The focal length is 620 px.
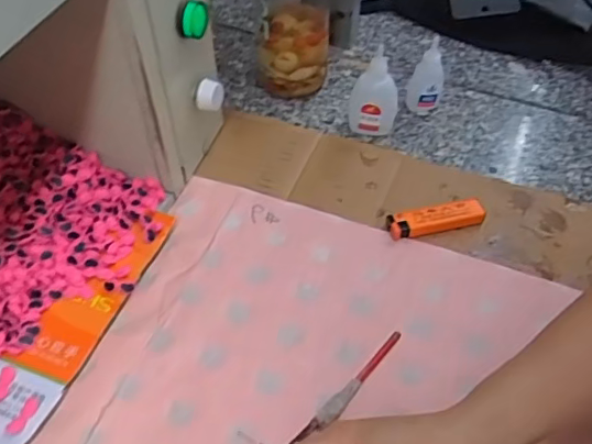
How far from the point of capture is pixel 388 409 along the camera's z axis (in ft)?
1.347

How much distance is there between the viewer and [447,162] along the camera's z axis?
1.916 ft

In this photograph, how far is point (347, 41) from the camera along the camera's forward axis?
724 mm

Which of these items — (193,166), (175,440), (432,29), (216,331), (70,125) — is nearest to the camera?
(175,440)

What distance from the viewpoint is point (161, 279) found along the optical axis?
49.5cm

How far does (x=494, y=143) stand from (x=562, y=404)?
0.315 m

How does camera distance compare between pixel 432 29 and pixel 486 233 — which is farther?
pixel 432 29

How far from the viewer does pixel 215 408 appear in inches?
16.46

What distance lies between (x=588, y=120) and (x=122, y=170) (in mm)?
448

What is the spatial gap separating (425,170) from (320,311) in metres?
0.179

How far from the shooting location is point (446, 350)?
1.453 feet

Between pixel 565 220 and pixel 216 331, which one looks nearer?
pixel 216 331

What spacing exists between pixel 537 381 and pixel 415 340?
112 mm

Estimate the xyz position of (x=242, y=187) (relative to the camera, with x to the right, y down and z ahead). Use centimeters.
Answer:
(-4.7, -3.1, 55.3)

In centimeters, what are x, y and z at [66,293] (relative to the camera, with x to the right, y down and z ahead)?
(-17.0, 5.4, 46.3)

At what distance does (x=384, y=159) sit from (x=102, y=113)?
25.2cm

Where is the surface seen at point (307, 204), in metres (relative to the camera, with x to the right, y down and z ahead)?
(0.010, -0.015, 0.547)

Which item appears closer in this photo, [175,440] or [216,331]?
[175,440]

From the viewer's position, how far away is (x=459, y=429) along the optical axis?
32.7cm

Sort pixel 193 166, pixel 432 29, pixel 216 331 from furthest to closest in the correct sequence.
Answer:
pixel 432 29
pixel 193 166
pixel 216 331

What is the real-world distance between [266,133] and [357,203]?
126 millimetres

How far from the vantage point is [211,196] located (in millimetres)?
553

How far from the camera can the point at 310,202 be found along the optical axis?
54.8cm
